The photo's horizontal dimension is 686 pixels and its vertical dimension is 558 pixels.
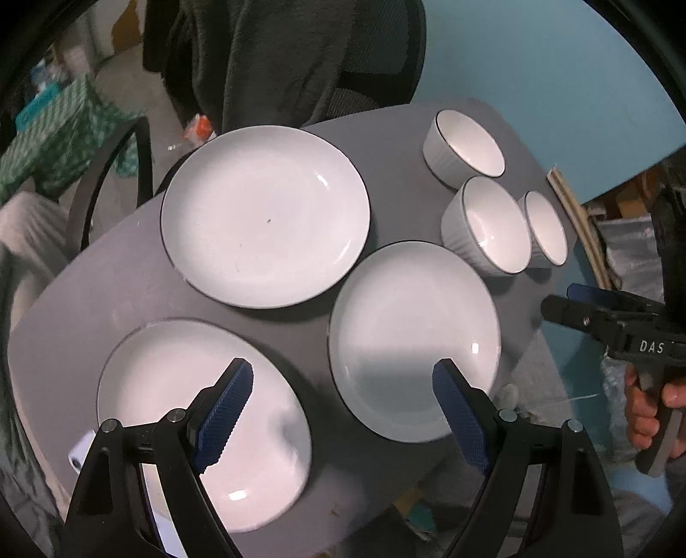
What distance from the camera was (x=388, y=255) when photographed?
9.14 inches

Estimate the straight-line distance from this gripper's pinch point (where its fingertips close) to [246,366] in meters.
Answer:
0.049

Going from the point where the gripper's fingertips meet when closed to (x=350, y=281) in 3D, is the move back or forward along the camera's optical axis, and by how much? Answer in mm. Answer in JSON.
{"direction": "forward", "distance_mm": 82}

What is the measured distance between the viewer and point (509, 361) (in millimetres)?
267

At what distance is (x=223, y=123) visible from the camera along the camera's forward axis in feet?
1.321

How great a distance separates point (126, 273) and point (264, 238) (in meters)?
0.135

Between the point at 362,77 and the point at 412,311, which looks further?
the point at 362,77

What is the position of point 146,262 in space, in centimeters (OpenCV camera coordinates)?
(-17.3, -2.2, 18.4)

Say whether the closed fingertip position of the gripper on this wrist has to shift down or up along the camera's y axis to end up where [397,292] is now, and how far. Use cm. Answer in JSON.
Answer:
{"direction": "up", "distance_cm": 3.1}

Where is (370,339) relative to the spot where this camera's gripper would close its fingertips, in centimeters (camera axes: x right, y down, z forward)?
(2.4, 0.9, 9.2)

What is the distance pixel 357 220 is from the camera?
21.9 centimetres

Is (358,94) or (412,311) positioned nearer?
(412,311)

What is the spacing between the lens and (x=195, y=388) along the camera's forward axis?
175 mm

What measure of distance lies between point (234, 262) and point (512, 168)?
0.482m

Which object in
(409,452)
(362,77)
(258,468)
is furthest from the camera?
(362,77)

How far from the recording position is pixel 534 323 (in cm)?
29.6

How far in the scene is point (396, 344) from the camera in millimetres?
229

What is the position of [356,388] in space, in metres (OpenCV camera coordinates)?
(0.012, 0.085, 0.211)

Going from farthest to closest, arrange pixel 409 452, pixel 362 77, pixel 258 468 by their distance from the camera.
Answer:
pixel 362 77
pixel 409 452
pixel 258 468

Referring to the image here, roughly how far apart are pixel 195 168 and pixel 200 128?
0.858 m

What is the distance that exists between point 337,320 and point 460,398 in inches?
5.21

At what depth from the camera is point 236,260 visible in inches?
7.80

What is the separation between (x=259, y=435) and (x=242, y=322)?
9.4 cm

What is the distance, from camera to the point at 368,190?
261mm

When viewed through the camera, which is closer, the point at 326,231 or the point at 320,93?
the point at 326,231

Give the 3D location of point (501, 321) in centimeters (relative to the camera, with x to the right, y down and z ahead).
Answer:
(19.4, 4.1, 27.6)

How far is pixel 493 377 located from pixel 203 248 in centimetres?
29.3
